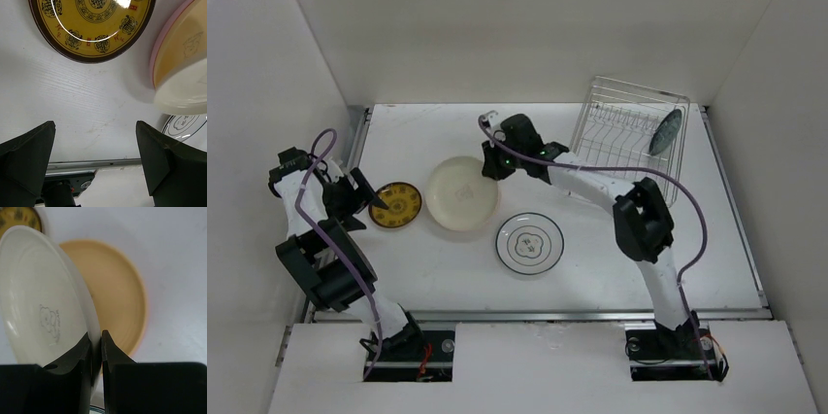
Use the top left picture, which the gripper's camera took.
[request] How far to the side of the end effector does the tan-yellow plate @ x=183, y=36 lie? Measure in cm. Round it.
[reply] Right by 14 centimeters
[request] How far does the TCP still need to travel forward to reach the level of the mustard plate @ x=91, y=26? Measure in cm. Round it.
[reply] About 12 centimeters
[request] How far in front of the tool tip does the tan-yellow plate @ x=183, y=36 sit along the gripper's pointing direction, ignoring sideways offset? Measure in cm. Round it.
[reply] About 17 centimeters
